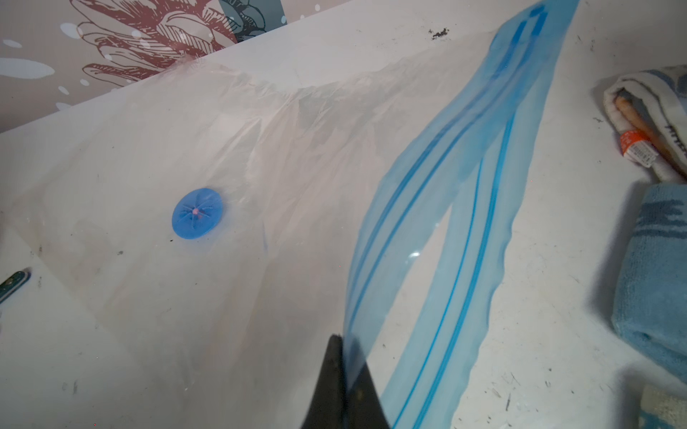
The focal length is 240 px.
Question: What depth would a depth sensor at the camera report for pixel column 444, row 259? Measure in inches. Just the number.
Answer: 8.6

Question: Distance between pixel column 208, row 287 and pixel column 540, row 198 please
Measure in inches. Just the number.
Answer: 12.8

Question: Please report the distance between the lens and pixel column 208, row 287. Measure in inches. Just the number.
Answer: 8.9

Question: I'm checking: pixel column 118, row 196 further than 18 inches from the camera? Yes or no?
Answer: no

Question: Range to pixel column 136, row 409? Measure in inches. Just the number.
Answer: 7.6

Question: Using depth, how far is pixel column 488, row 240 from pixel column 118, row 196? Measure in inches. Just the number.
Answer: 15.8

Question: What's the depth of pixel column 540, row 198 in this frame? Measure in inches. Just the number.
Answer: 9.0

